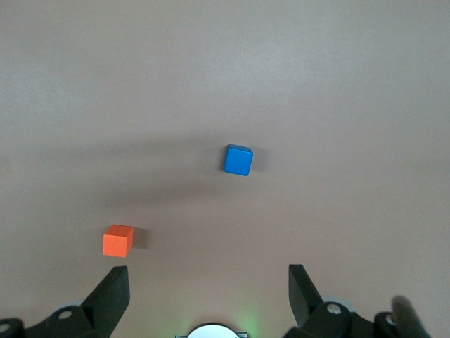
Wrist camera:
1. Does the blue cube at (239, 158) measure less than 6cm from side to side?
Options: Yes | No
Yes
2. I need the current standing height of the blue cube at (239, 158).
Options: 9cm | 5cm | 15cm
5cm
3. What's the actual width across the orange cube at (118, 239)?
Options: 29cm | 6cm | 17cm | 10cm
6cm
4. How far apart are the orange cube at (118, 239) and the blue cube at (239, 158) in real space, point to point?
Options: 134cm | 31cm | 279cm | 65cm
31cm
